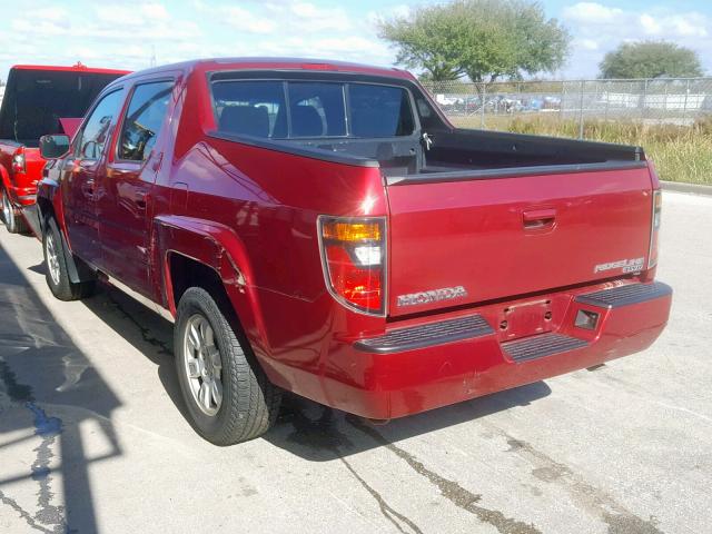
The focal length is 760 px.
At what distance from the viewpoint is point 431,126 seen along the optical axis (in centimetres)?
527

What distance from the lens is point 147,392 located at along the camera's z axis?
4633 mm

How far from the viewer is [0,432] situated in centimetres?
411

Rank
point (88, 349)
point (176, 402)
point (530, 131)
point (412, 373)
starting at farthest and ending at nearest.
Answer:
point (530, 131)
point (88, 349)
point (176, 402)
point (412, 373)

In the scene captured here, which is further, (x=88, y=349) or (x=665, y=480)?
(x=88, y=349)

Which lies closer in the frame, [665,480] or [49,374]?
[665,480]

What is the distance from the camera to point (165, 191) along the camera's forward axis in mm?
4043

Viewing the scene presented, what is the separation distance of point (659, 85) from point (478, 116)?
6438 mm

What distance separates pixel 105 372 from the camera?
4.97 metres

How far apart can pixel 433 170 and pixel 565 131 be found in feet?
55.4

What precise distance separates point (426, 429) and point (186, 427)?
130 cm

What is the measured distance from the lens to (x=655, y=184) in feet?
12.6

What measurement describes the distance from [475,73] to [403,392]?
54963 millimetres

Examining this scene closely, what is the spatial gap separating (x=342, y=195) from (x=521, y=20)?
60.7 m

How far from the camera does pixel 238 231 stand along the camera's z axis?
11.2 feet

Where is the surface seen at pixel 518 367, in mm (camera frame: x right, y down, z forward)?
(717, 443, 3344)

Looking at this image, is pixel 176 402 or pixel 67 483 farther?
pixel 176 402

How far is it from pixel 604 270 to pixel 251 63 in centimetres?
232

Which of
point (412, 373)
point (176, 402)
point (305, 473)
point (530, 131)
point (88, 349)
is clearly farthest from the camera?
point (530, 131)

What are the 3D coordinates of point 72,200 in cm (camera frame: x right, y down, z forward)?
(-211, -49, 568)

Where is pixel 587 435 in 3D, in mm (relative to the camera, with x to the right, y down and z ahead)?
(1216, 883, 3984)

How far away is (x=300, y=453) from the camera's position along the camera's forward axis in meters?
3.83

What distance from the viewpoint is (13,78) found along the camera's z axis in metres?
10.0
